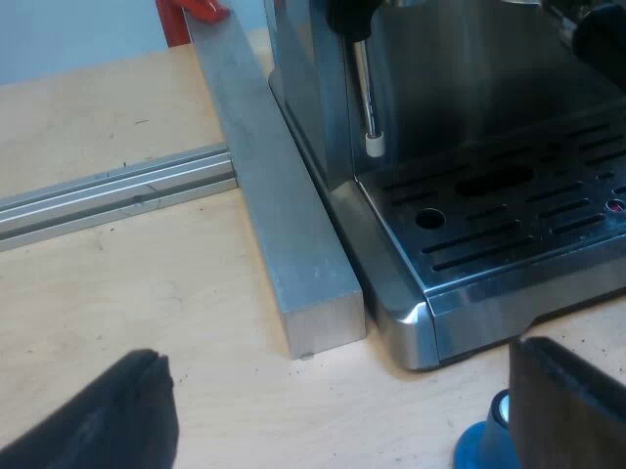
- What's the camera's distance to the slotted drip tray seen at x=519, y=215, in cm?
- ~38.0 centimetres.
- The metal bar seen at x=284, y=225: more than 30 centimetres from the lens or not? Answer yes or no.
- Yes.
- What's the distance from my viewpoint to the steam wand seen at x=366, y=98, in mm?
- ~381 millimetres.
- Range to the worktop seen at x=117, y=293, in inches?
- ~17.5 inches.
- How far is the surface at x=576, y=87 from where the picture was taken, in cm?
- ~43.2 centimetres.
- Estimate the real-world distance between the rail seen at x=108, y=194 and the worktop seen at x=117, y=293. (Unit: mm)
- ~92 millimetres.
